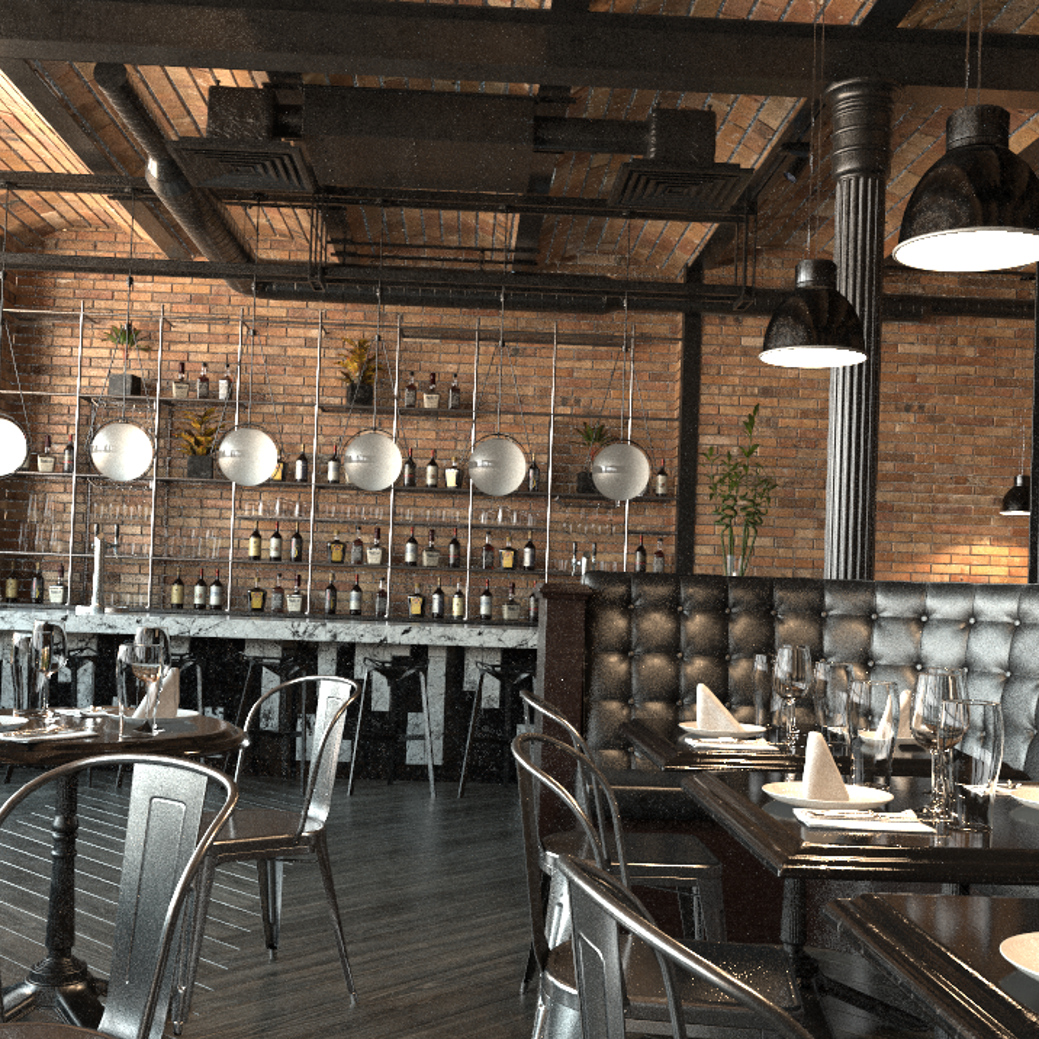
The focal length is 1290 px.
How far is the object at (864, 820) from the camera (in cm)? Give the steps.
Edges: (796, 819), (922, 821)
True span: about 21.0 cm
Span in the image = sqrt((922 - 796)^2 + (821 - 819)^2) = 126 px
Distance from the camera = focal length * true span / span in the image = 1290 * 21.0 / 126 = 215.0 cm
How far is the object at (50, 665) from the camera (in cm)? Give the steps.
Edges: (47, 621), (47, 710)
True span: about 22.4 cm
Span in the image = 710 - 621 = 89 px
Distance from the camera = focal length * true span / span in the image = 1290 * 22.4 / 89 = 324.7 cm
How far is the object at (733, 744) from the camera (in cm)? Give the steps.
Edges: (686, 745), (782, 746)
True span: about 23.8 cm
Span in the image = sqrt((782 - 686)^2 + (746 - 745)^2) = 96 px
Distance from the camera = focal length * true span / span in the image = 1290 * 23.8 / 96 = 319.8 cm
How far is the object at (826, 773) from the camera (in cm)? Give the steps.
Edges: (807, 732), (887, 802)
True span: about 19.3 cm
Span in the image = sqrt((887 - 807)^2 + (802 - 732)^2) = 106 px
Distance from the camera = focal length * true span / span in the image = 1290 * 19.3 / 106 = 234.9 cm
